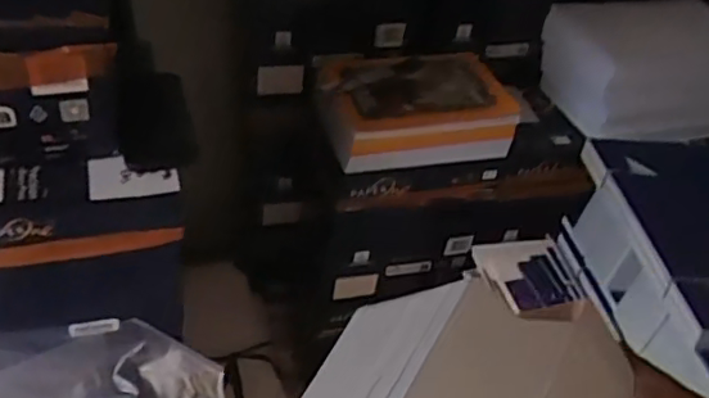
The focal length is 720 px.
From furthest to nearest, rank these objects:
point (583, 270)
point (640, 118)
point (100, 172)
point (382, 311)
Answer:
point (640, 118)
point (583, 270)
point (100, 172)
point (382, 311)

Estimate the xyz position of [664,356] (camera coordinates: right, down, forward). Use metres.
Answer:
(0.384, 0.195, 0.895)

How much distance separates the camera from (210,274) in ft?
5.25

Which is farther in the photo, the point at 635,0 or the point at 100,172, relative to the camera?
the point at 635,0

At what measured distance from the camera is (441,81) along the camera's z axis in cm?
127.2

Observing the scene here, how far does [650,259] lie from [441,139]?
40.1cm

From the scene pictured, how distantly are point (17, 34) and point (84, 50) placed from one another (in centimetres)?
6.2

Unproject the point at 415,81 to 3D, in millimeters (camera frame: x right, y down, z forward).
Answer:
(106, -205, 1261)

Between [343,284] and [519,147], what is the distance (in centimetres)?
41.9

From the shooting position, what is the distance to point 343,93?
1.21 metres

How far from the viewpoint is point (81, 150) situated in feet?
2.65

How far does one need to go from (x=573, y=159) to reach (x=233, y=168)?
2.069 ft

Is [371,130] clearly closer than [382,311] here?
No

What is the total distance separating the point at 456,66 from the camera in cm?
130.4

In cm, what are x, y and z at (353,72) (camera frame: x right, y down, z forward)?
(-0.1, -22.2, 127.2)

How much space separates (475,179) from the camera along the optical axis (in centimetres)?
129.3

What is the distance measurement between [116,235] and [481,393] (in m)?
0.52

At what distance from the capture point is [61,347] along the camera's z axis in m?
0.92

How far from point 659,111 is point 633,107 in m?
0.06

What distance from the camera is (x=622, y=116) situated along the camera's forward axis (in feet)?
4.26

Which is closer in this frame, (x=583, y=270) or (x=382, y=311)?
(x=382, y=311)

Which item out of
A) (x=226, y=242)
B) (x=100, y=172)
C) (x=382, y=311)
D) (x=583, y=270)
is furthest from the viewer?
(x=226, y=242)

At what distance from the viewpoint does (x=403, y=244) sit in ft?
4.46
